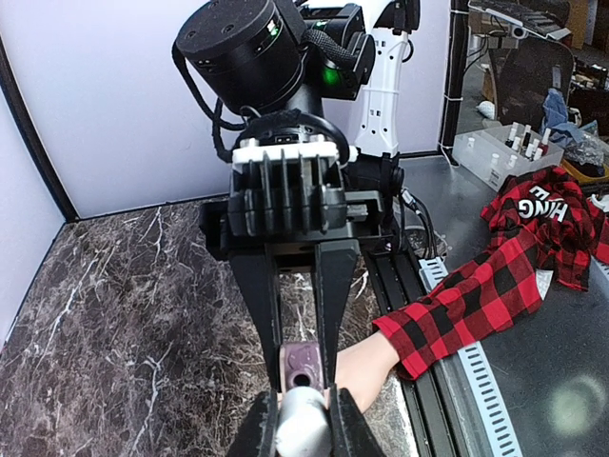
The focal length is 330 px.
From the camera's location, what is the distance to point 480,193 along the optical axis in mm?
627

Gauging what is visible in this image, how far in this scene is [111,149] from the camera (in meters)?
0.68

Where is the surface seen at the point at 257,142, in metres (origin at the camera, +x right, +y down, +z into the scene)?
(-0.014, -0.031, 0.112)

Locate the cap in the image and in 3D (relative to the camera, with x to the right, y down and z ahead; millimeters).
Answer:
[303, 428], at (1, 47, 68)

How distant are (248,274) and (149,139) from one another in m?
0.64

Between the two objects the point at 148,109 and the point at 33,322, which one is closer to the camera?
the point at 33,322

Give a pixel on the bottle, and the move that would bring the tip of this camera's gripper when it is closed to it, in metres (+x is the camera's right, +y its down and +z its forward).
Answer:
[307, 367], offset (0.003, 0.010, 0.051)

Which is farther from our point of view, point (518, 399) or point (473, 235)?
point (473, 235)

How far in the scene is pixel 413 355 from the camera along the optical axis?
36.5cm

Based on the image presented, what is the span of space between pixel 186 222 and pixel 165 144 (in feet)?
0.63

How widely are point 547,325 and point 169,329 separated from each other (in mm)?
582

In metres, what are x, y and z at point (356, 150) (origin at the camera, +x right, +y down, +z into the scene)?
(0.091, -0.121, 0.488)

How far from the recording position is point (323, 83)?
0.736ft

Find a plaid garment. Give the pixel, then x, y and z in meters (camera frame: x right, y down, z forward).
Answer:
(557, 215), at (0.470, -0.025, 0.460)

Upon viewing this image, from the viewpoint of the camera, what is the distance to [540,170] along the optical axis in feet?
1.64

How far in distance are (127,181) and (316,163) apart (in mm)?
779

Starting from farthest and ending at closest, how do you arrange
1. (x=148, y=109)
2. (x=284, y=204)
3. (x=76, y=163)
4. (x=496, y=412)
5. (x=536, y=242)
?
(x=76, y=163) → (x=148, y=109) → (x=536, y=242) → (x=496, y=412) → (x=284, y=204)

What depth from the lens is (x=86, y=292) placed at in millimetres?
529

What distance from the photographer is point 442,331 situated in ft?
1.24

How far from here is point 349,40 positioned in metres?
0.22
